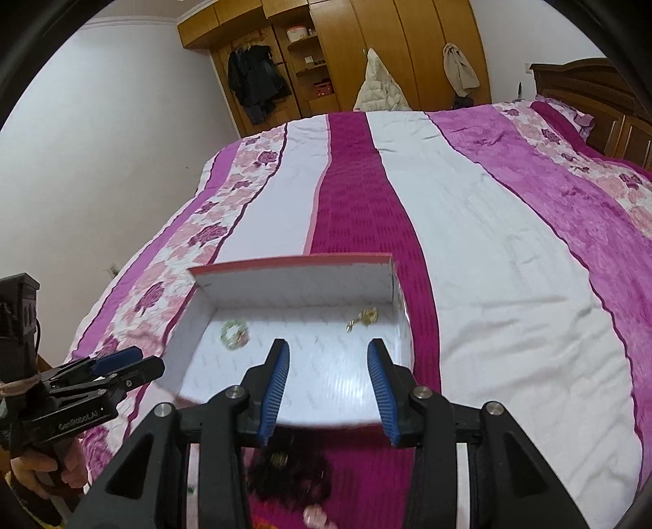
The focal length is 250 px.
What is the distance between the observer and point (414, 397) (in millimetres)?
71

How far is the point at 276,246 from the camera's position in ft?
1.464

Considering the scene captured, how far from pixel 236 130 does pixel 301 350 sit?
3312 mm

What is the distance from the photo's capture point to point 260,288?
0.314 m

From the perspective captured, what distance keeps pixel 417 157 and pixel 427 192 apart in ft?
0.943

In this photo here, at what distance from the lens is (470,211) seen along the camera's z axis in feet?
1.283

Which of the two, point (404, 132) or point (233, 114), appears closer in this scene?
point (404, 132)

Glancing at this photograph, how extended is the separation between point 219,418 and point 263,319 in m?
0.268

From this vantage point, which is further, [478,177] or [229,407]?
[478,177]

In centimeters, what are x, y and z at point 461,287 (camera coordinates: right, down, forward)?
(16.6, 0.6, 27.5)

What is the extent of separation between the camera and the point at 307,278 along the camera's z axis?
0.937 feet

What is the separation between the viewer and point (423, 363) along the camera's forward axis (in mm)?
226

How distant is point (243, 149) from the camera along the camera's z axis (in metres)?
1.029

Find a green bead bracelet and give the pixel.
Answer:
(233,334)

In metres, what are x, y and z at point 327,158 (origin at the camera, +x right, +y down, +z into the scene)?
(0.003, -0.451, 0.826)

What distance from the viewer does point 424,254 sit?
1.102ft

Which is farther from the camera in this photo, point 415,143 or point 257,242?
point 415,143

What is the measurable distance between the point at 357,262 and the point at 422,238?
17.1 centimetres
